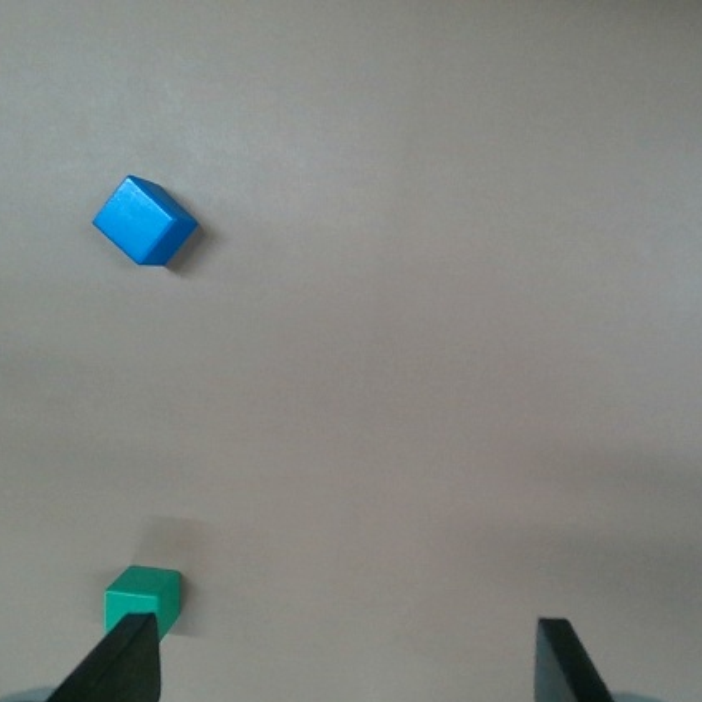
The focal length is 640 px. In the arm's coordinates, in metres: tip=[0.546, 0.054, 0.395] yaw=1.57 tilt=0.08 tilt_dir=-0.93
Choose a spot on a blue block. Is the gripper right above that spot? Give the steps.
Blue block: pixel (148, 224)
Where the gripper would land: (407, 394)
Offset right in the picture ≈ -0.197 m
Offset up in the picture ≈ 0.143 m
Picture right, in the arm's axes = (cos(yaw), sin(yaw)) = (cos(1.57), sin(1.57)) = (0.001, 1.000)
Picture up, in the arm's axes = (-sin(yaw), cos(yaw)) = (-1.000, 0.001)
Move = offset right × picture right + offset up × picture up = -0.197 × (0.001, 1.000) + 0.143 × (-1.000, 0.001) = (-0.143, -0.197) m
Goal = tip + move = (0.546, 0.054) + (-0.143, -0.197) = (0.403, -0.143) m
Length of the move = √((-0.143)² + (-0.197)²) = 0.243 m
Lined up (within 0.02 m)? 0.243 ≥ 0.02, so no
